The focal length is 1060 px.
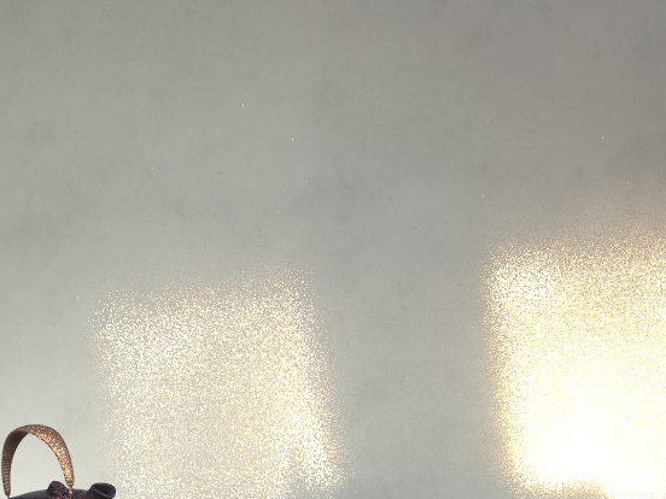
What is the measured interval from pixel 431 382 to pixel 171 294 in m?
1.16

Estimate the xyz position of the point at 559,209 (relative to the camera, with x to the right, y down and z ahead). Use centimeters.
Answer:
(91, -16, 467)

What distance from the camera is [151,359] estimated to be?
457 centimetres

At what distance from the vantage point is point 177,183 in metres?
4.63

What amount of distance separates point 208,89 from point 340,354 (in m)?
1.28

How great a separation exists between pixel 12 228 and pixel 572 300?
2.41m

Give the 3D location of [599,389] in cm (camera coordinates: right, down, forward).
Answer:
(107, 59, 463)

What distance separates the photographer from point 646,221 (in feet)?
15.3

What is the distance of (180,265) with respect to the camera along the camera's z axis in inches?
181

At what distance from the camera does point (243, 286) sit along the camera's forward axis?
4.61 metres

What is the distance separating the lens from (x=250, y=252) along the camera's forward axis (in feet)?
15.1

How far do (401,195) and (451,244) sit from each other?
29 centimetres

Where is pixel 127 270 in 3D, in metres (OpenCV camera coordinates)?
(-0.90, 0.09, 4.60)

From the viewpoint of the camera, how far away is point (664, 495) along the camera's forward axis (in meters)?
4.61

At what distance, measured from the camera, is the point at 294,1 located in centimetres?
469

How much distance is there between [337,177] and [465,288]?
27.9 inches

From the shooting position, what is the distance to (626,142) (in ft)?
15.4

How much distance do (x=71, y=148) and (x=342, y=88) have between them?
3.96 ft
